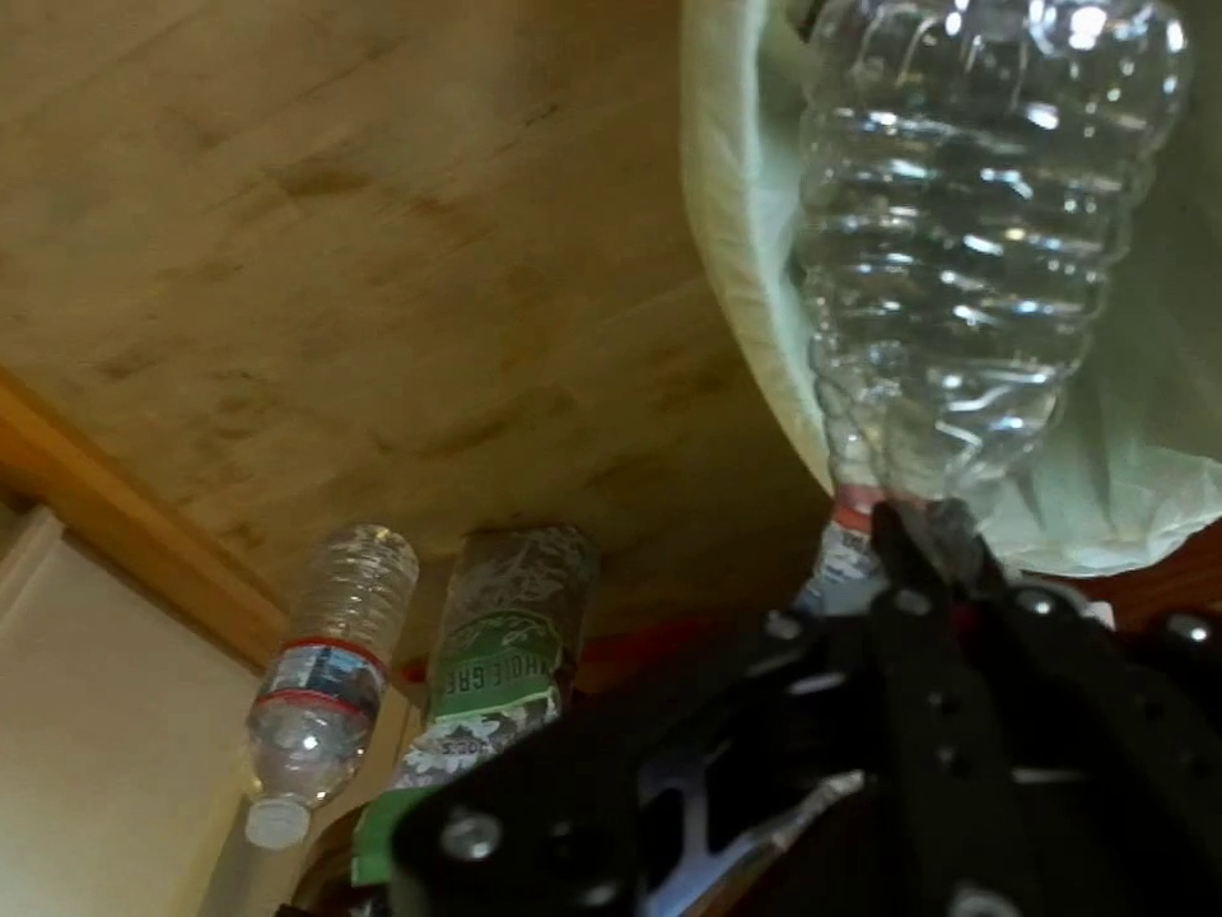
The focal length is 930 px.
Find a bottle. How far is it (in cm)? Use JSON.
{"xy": [316, 704], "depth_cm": 49.5}
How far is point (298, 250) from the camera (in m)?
0.473
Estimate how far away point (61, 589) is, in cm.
175.3
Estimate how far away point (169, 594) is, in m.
1.939
